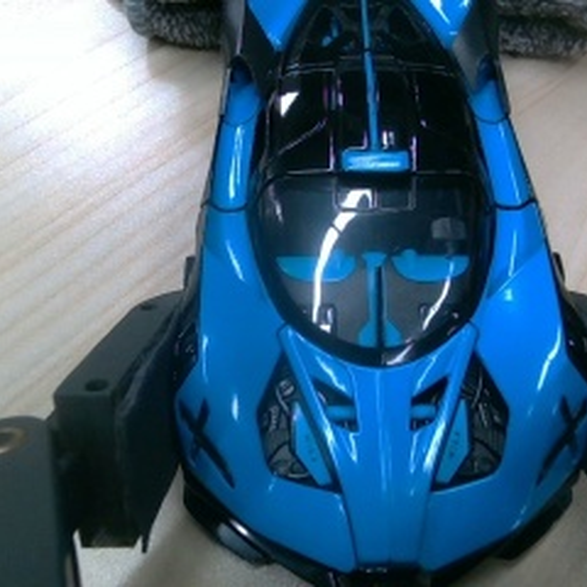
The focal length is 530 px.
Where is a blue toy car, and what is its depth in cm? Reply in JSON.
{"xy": [385, 399], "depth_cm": 7.2}
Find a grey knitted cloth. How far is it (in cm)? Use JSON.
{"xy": [549, 28], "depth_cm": 15.4}
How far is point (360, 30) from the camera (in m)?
0.10
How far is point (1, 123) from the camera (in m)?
0.14
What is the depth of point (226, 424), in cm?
7.3
